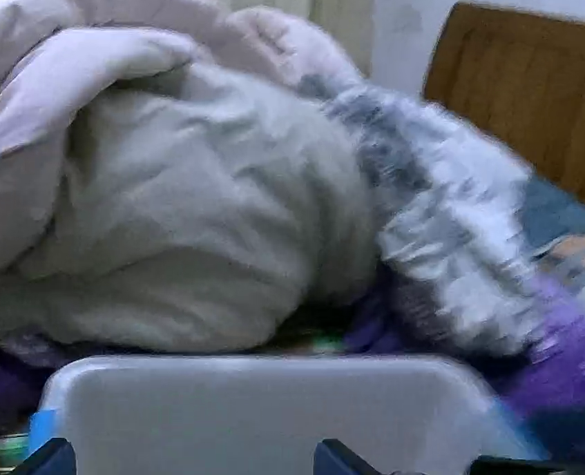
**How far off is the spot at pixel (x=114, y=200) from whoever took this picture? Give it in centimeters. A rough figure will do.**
The camera is 38 cm from the spot at pixel (x=114, y=200).

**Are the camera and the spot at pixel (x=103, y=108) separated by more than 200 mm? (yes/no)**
yes

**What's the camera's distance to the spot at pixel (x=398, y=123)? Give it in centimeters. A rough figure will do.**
The depth is 61 cm.

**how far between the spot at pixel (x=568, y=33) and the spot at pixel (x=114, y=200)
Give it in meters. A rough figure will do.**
~1.32 m

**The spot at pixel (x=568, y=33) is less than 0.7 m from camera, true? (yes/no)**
no

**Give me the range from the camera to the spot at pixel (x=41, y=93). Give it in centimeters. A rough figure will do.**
It's roughly 32 cm from the lens.

